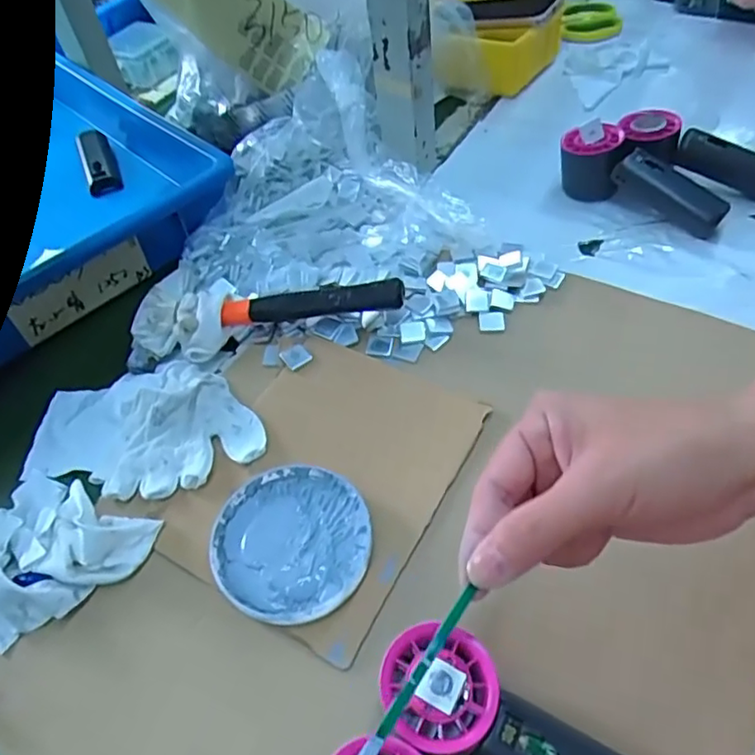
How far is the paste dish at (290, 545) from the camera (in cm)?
39.0
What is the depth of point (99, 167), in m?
0.708
